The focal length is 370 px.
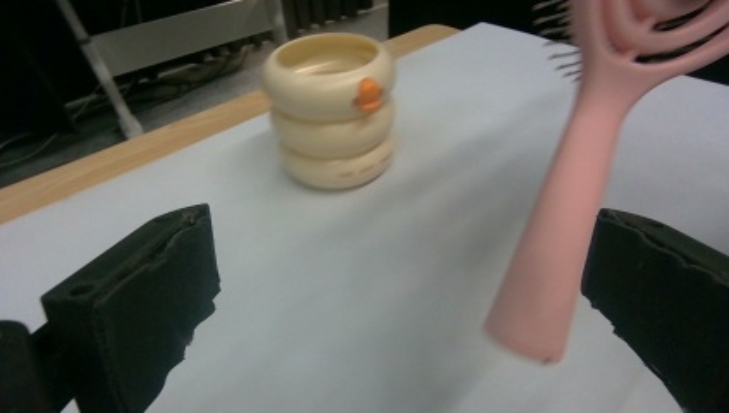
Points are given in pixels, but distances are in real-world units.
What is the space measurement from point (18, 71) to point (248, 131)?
1.362 m

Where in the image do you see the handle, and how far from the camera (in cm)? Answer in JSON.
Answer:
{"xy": [559, 250], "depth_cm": 13.8}

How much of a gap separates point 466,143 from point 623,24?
0.222 m

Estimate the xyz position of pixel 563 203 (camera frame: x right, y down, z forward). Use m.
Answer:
(0.076, -0.001, 0.142)

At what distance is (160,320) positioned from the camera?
0.219 feet

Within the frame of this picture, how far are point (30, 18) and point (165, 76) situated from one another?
731mm

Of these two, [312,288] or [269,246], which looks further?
[269,246]

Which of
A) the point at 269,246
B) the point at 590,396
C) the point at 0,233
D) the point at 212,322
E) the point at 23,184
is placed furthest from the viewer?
the point at 23,184

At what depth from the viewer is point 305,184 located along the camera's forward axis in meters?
0.322

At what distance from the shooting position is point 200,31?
1.529m

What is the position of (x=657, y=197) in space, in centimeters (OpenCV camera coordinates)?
(23.3, -0.8, 29.5)

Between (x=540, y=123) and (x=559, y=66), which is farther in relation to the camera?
(x=559, y=66)

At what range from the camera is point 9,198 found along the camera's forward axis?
0.358 m

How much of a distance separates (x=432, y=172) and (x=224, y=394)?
226 mm

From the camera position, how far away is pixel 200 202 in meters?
0.313

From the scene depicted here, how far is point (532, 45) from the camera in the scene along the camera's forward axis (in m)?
0.513

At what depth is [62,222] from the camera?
11.86 inches

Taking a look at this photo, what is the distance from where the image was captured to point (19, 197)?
359 millimetres
